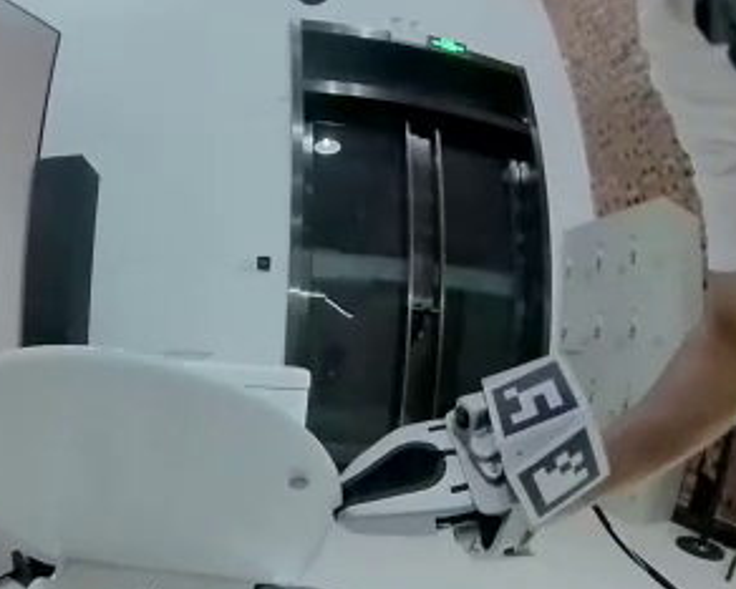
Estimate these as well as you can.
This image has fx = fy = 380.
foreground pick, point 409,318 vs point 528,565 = point 528,565
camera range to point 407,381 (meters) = 2.70
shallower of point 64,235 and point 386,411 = point 64,235
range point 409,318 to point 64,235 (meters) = 2.23
